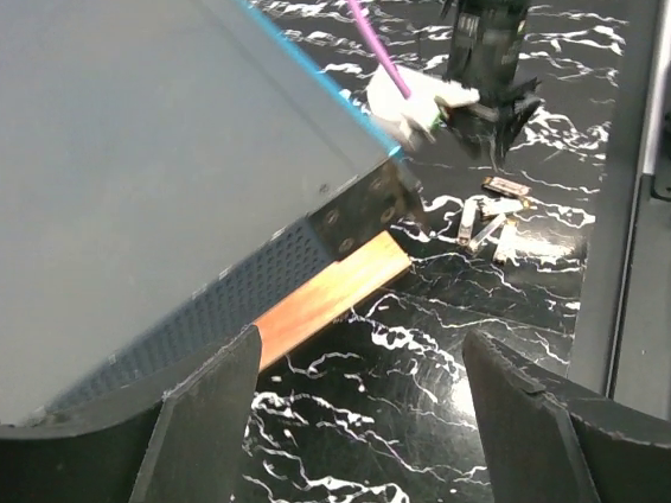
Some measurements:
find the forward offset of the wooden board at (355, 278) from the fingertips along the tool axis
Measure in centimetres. About 26.0 cm along the axis.
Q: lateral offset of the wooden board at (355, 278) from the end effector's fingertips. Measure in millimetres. 14 mm left.
